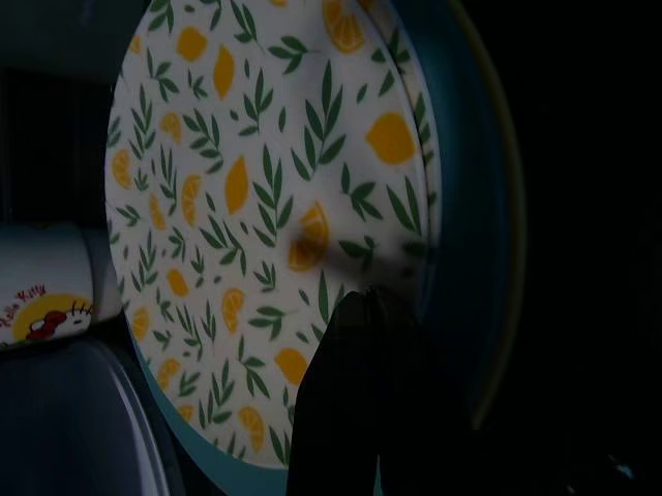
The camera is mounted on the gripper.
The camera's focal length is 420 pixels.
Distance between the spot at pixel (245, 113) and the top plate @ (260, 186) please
approx. 25 millimeters
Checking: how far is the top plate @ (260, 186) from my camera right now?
approx. 138 millimeters
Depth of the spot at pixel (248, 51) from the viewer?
approx. 133 millimeters
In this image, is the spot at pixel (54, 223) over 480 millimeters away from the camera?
no
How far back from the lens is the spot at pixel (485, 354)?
approx. 89 millimeters
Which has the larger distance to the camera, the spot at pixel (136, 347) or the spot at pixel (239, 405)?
the spot at pixel (136, 347)
